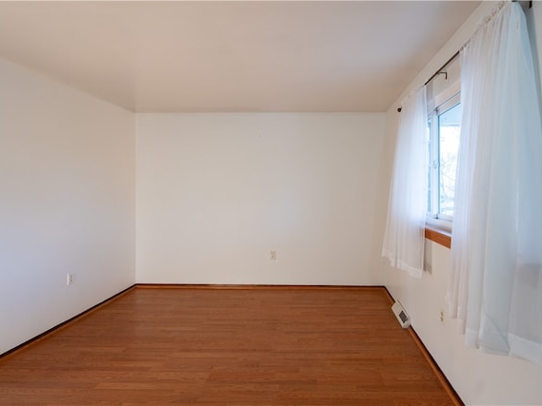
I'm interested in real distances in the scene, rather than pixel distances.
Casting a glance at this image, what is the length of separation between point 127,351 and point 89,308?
3.40ft

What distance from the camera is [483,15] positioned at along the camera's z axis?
1.28 metres

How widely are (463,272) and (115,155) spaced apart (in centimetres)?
344

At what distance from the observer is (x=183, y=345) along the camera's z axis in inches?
84.2

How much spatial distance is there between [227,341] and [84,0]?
243 cm

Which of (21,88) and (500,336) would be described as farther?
(21,88)

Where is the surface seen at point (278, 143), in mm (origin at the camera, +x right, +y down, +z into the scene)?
(102, -774, 3334)

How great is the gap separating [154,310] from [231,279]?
3.17 feet

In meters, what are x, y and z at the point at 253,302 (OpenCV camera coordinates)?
(-0.19, 1.14, 2.95)

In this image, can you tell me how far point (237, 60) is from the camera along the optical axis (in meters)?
1.95

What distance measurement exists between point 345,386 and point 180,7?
8.01 feet

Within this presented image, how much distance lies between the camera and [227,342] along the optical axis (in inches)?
85.3

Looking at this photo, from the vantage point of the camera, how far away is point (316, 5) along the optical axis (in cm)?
134

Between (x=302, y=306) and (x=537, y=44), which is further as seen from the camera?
(x=302, y=306)

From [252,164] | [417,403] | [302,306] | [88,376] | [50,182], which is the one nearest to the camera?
[417,403]

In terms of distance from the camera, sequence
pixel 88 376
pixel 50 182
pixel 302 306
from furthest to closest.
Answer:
pixel 302 306, pixel 50 182, pixel 88 376

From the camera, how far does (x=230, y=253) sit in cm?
341

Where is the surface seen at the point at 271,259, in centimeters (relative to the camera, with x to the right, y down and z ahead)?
(2, 73, 338)

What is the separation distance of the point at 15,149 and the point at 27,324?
55.6 inches

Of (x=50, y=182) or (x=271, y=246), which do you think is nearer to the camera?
(x=50, y=182)

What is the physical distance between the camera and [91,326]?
2.47m

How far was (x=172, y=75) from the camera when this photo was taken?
2247 mm

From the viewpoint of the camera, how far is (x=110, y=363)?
193 centimetres
